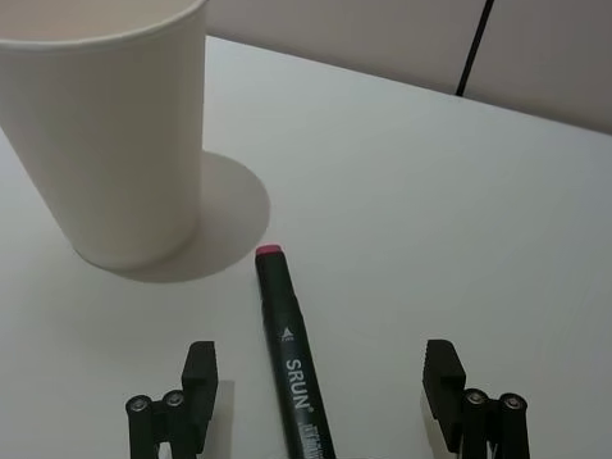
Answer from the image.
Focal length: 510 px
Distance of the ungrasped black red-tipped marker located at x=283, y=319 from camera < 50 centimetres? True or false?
true
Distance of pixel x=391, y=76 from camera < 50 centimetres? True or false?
true
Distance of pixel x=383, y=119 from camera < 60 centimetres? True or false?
true
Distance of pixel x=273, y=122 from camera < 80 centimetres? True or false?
true
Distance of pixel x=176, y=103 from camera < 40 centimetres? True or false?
true
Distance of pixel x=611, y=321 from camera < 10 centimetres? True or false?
false
